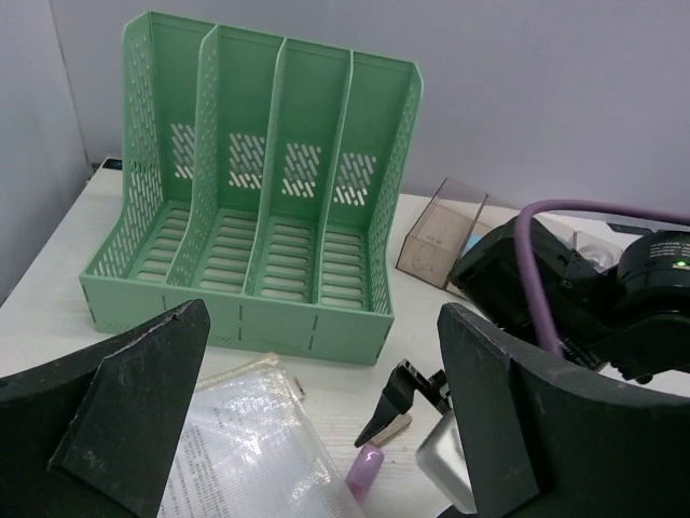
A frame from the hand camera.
60 cm — is the pouch at (248,453) closer than that to the camera? Write 1 for yes and 0 for no.
=> 1
Camera distance of the spot at (279,149)? Tell me briefly.
=> Somewhere near 59.5 cm.
Which one is closer up, the spot at (219,113) or the spot at (459,160)? Tell me briefly.
=> the spot at (219,113)
